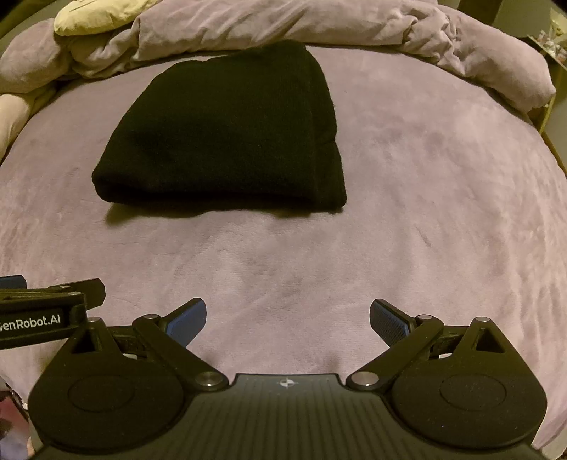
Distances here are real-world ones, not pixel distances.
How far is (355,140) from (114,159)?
0.991 ft

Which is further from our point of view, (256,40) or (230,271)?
(256,40)

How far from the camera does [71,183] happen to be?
1.012 ft

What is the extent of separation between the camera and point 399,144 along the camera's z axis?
343 millimetres

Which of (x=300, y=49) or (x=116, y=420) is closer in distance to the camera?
(x=116, y=420)

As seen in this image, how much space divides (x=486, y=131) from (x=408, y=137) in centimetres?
21.3

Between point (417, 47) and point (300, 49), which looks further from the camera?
point (417, 47)

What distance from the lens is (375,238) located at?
270mm

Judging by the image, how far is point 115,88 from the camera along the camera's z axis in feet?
1.424

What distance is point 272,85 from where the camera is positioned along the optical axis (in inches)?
11.53

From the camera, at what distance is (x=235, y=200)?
0.941 ft

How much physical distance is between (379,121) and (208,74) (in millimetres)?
263

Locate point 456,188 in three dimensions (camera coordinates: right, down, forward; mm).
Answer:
(231, -72, 307)

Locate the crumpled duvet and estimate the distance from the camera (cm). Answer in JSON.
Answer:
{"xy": [319, 28], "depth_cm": 44.7}

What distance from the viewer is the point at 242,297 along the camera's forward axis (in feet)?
0.791

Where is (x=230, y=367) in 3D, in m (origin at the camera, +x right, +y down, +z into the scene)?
(-0.049, 0.109, 0.212)

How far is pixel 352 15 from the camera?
42.3cm

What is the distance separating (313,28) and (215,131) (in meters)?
0.425
